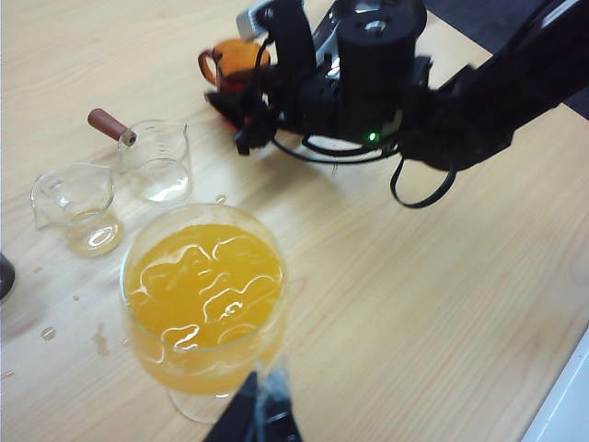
the cup located at 234,55 side relative to gripper (left/right)	Left
the cup located at 234,55 offset from the gripper tips along pointing direction	390 millimeters
